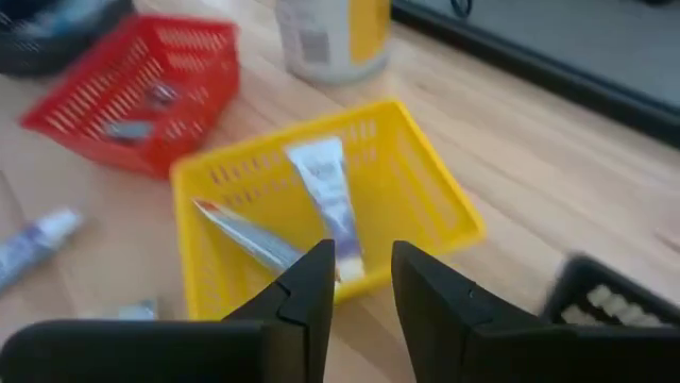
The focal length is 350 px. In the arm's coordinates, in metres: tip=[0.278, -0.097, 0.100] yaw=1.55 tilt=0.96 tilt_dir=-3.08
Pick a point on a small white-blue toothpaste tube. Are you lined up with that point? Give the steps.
Small white-blue toothpaste tube: at (34, 245)
Going straight down, the gripper lands at: (376, 331)
Gap right in the picture: about -0.234 m
Gap up in the picture: about 0.056 m
Picture right, in the arm's axes = (cos(yaw), sin(yaw)) = (cos(1.55), sin(1.55)) = (0.021, 1.000)
Picture up, in the arm's axes = (-sin(yaw), cos(yaw)) = (-1.000, 0.021)
Move = gap right * picture right + gap up * picture up = -0.234 * (0.021, 1.000) + 0.056 * (-1.000, 0.021) = (-0.061, -0.233) m
Goal = tip + move = (0.278, -0.097) + (-0.061, -0.233) = (0.217, -0.330) m
Distance to move = sqrt((-0.061)^2 + (-0.233)^2) = 0.241 m
Lined up (within 0.02 m)? 0.241 >= 0.02, so no
